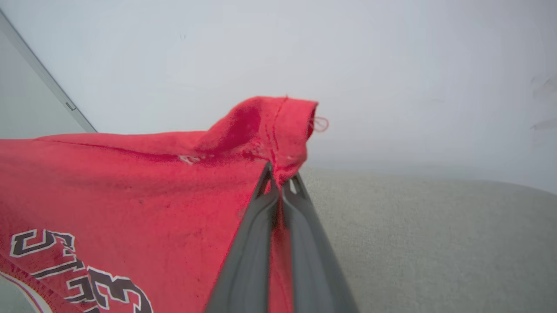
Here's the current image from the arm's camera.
1. Guess how far the surface at (327, 76) is from the lens.
17.9 in.
2. What distance separates the surface at (58, 124) from the camera?
31.0 in.
3. Can you measure the surface at (327, 76) to the surface at (335, 106)?
2.9 in.
4. Range to the surface at (361, 194)?
14.4 in.
